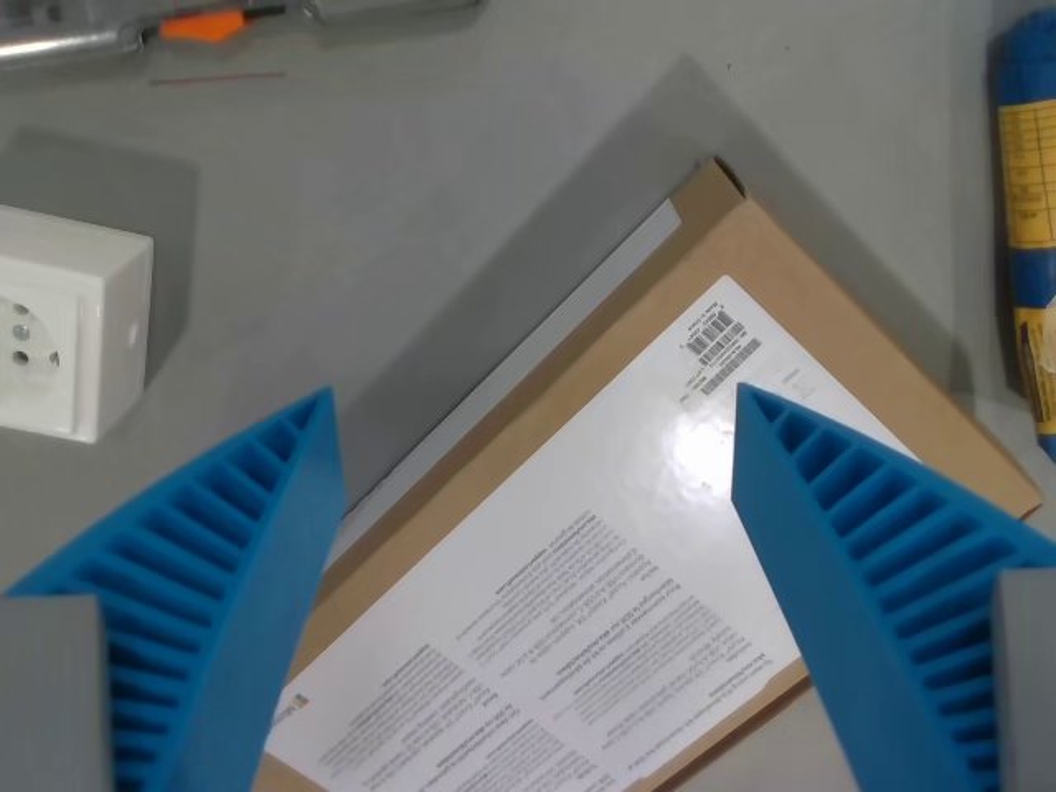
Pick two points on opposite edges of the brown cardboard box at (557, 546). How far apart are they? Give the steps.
Real size ≈ 16.0 cm
Edge pixels: (439, 427), (738, 730)
Size in pixels = sqrt((738 - 439)^2 + (730 - 427)^2) = 426 px
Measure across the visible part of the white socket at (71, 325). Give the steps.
Real size ≈ 7.6 cm
Edge pixels: (65, 440), (78, 221)
Size in pixels = sqrt((78 - 65)^2 + (440 - 221)^2) = 219 px
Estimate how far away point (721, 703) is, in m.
0.372
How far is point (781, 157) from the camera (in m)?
0.346
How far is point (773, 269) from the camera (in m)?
0.299
